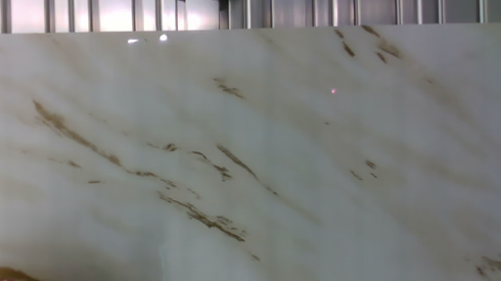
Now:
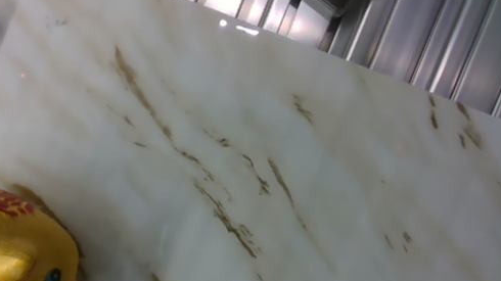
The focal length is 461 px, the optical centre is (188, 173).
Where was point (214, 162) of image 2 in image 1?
[169, 170]
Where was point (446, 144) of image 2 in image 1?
[368, 67]
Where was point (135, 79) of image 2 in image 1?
[64, 123]
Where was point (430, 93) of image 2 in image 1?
[335, 27]
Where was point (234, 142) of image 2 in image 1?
[180, 144]
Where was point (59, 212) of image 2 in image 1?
[44, 276]
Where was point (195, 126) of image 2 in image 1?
[138, 143]
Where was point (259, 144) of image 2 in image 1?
[203, 136]
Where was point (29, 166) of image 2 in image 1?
out of view
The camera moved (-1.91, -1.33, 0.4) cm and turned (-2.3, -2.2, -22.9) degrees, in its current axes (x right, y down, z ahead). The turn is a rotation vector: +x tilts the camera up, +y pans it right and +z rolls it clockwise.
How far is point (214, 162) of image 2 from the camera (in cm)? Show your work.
In image 1: (169, 170)
Lens distortion: small
Corrected for the turn = (169, 170) rotated by (2.3, 2.2, 22.9) degrees = (193, 148)
Disparity in x = 193 − 214 = -21 px
Pixels from centre = 193 − 188 = 5 px
Depth = (focal length × move right − pixels from centre × move ahead) ÷ disparity = (461 × (-1.91) − 5 × 0.4) ÷ (-21) = (-880.51 − 2) ÷ (-21) = -882.51 ÷ (-21) = 42.0 cm
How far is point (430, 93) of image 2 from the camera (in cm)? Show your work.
In image 1: (335, 27)
Lens distortion: small
Corrected for the turn = (335, 27) rotated by (2.3, 2.2, 22.9) degrees = (406, 79)
Disparity in x = 406 − 430 = -24 px
Pixels from centre = 406 − 188 = 218 px
Depth = (focal length × move right − pixels from centre × move ahead) ÷ disparity = (461 × (-1.91) − 218 × 0.4) ÷ (-24) = (-880.51 − 87.2) ÷ (-24) = -967.71 ÷ (-24) = 40.3 cm
